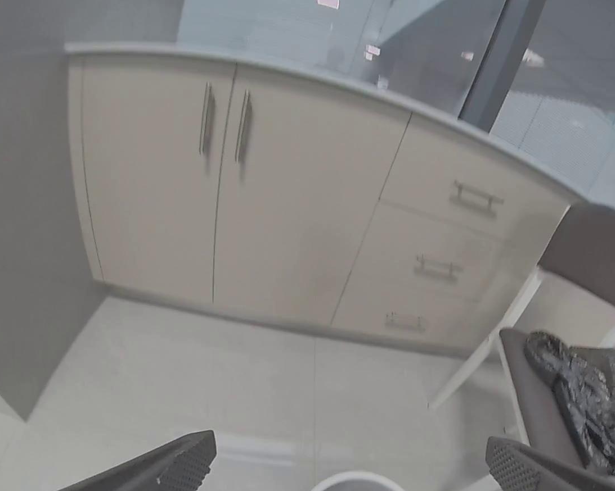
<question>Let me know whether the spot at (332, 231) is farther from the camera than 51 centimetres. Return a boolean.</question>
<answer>True</answer>
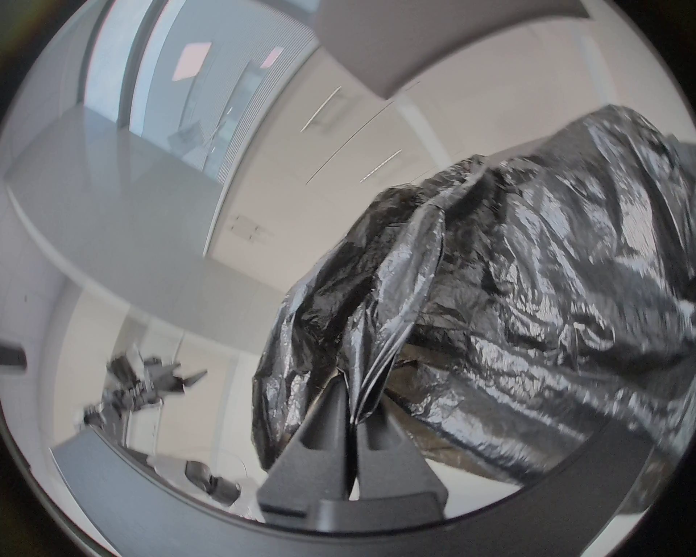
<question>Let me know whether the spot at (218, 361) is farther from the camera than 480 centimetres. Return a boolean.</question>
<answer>False</answer>
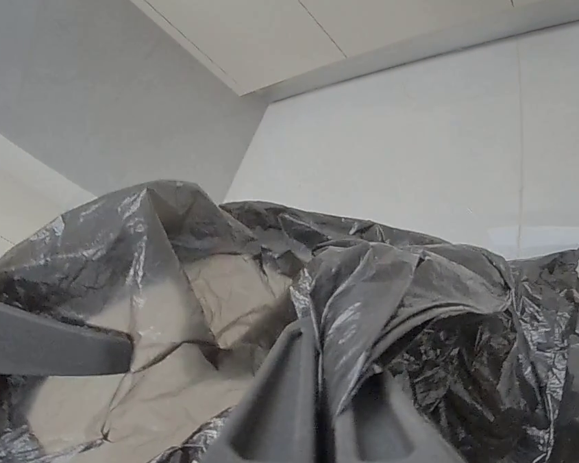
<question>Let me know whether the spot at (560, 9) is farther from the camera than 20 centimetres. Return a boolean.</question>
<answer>True</answer>
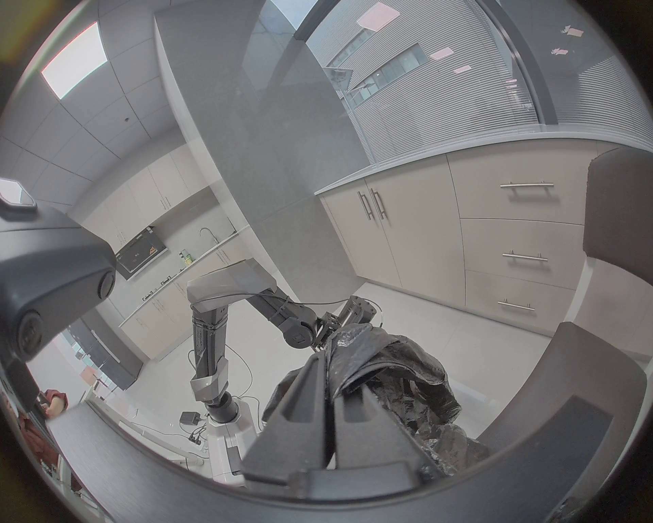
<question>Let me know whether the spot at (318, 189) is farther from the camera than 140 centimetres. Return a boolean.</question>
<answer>False</answer>
